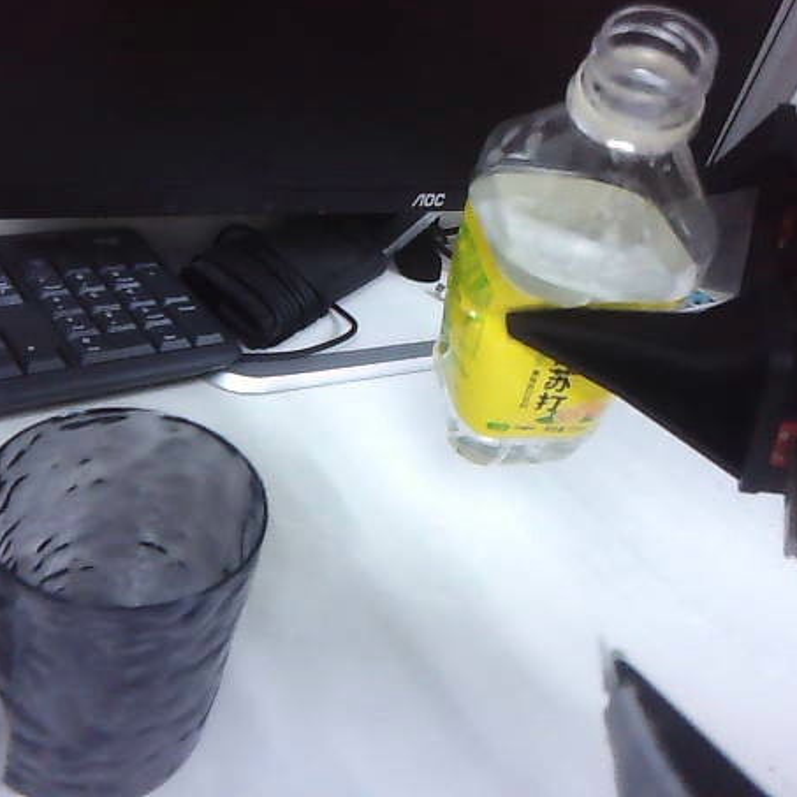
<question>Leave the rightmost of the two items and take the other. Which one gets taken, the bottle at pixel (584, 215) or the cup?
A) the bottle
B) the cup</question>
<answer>B)</answer>
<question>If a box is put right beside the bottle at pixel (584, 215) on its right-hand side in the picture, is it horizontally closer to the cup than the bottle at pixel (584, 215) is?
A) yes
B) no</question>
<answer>B)</answer>
